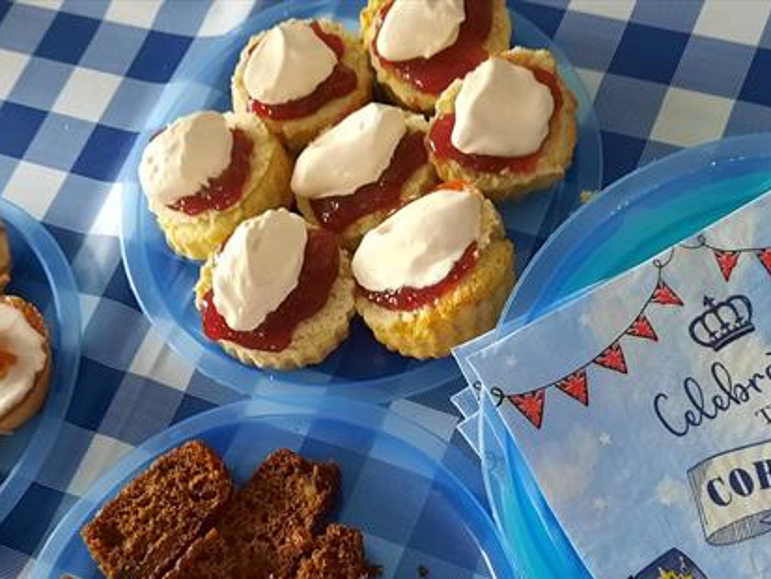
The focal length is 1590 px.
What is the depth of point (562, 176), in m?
0.58
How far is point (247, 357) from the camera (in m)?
0.58
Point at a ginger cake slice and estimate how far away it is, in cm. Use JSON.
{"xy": [228, 574], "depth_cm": 54.7}
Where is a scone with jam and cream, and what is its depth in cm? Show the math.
Pixel: (435, 273)
Opposite edges: (383, 342), (488, 200)
Size in pixels = sqrt((488 - 383)**2 + (342 - 200)**2) = 177 px
Real size ~ 6.0 cm
Distance = focal length * real size / size in pixels = 1590 * 6.0 / 177 = 53.9 cm
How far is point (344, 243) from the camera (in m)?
0.58
